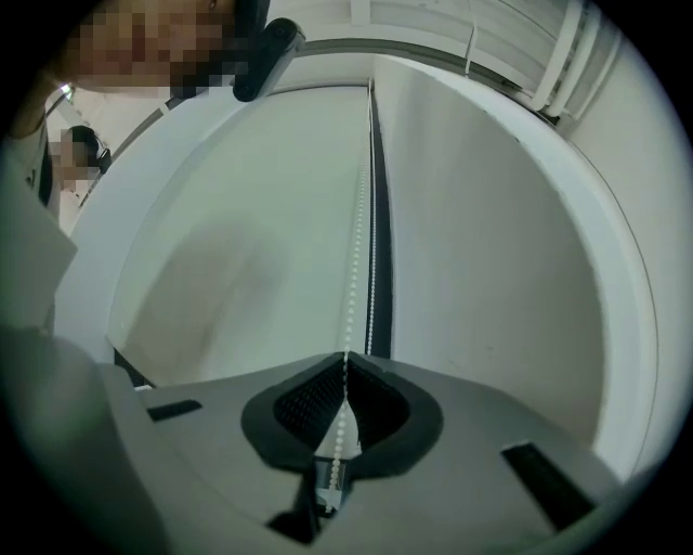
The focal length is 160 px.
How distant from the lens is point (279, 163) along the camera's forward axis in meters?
0.33

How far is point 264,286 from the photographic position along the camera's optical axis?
231 mm

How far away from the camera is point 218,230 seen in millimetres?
267

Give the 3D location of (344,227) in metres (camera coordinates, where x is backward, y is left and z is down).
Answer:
(-0.264, 0.004, -0.080)

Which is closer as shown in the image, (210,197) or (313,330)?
(313,330)

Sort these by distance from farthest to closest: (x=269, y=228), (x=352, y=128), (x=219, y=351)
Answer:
1. (x=352, y=128)
2. (x=269, y=228)
3. (x=219, y=351)

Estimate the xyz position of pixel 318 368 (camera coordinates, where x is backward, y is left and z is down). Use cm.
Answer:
(-8.6, 1.6, 5.4)

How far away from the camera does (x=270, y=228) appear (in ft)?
0.87

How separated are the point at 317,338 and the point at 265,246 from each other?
17.0 centimetres

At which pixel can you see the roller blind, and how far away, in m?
(216,271), 0.238 m

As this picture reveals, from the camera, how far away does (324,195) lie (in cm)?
28.9

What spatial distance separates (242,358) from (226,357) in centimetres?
2.7

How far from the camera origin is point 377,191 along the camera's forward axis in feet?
0.96

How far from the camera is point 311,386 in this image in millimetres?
71

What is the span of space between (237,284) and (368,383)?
244mm

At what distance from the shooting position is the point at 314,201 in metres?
0.28

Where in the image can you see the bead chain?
[355,253]

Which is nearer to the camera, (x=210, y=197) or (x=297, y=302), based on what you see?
(x=297, y=302)

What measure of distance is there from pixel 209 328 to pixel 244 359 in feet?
0.26
